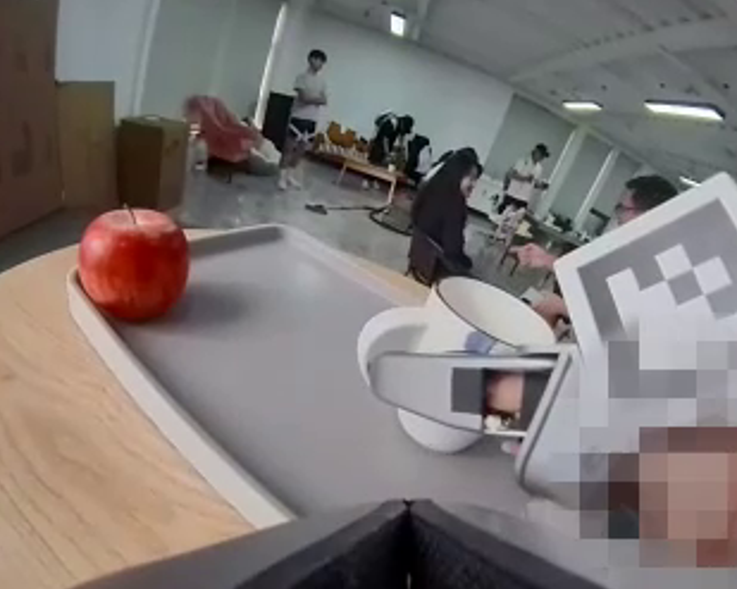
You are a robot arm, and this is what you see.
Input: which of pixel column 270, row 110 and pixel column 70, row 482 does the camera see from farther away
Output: Pixel column 270, row 110.
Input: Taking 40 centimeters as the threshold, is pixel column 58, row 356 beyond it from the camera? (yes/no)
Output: No.
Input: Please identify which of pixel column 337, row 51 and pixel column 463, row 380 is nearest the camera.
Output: Pixel column 463, row 380.
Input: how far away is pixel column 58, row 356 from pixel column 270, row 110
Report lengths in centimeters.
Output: 599.7 centimeters.
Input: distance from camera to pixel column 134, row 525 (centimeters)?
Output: 14.6 centimeters.
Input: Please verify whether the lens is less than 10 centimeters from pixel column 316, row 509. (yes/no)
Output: No.
